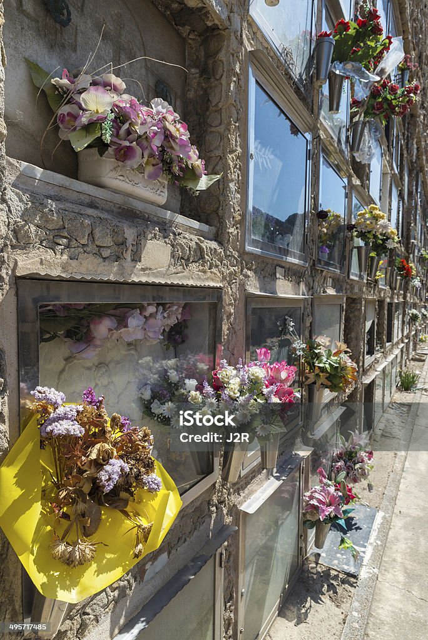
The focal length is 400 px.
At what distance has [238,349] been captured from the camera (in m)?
2.41

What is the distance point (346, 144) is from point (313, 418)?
3199 millimetres

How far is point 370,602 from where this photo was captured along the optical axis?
3.37 metres

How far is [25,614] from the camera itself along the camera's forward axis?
114 centimetres

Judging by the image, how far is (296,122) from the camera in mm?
3076

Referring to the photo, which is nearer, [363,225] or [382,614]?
[382,614]

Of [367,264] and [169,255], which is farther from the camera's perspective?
[367,264]

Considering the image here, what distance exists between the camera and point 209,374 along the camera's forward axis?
6.97 ft

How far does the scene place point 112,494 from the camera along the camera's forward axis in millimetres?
1136

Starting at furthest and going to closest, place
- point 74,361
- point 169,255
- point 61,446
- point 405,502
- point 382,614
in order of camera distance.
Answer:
1. point 405,502
2. point 382,614
3. point 169,255
4. point 74,361
5. point 61,446

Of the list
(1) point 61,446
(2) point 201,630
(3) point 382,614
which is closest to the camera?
(1) point 61,446

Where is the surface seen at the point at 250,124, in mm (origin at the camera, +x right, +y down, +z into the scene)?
(214, -1144, 2350)

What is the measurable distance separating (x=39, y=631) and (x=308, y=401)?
9.07 ft

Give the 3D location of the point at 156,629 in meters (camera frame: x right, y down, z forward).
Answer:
(-0.26, 1.41, 1.83)

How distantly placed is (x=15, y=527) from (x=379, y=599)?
11.9ft

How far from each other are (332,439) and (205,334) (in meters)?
3.34

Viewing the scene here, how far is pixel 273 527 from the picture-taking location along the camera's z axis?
3.12 metres

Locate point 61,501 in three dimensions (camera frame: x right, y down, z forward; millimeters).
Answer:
(-408, 485, 1071)

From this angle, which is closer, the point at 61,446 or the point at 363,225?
the point at 61,446

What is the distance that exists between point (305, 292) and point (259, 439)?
1697mm

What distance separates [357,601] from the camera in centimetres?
337

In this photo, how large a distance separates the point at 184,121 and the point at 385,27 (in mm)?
6682

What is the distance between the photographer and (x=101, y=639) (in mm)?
1498
